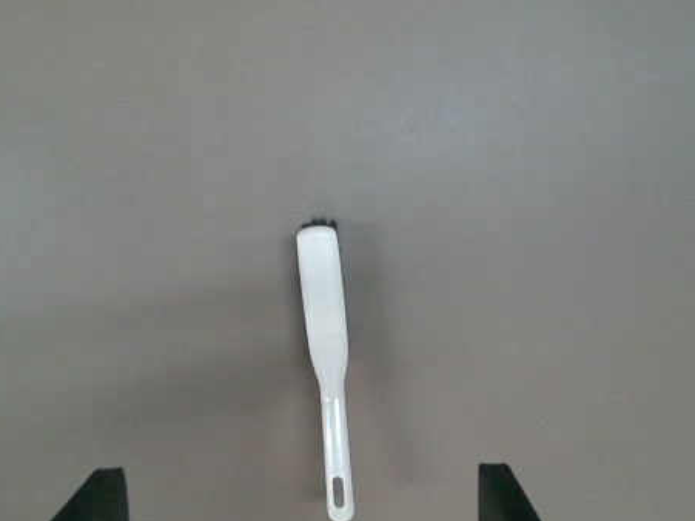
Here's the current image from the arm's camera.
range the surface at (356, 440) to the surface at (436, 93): 36.7 cm.
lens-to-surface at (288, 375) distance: 62.9 cm.
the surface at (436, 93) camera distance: 58.2 cm.
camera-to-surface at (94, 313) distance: 62.1 cm.
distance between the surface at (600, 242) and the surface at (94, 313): 52.4 cm.
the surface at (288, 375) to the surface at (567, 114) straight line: 38.5 cm.
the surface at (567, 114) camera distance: 58.2 cm.
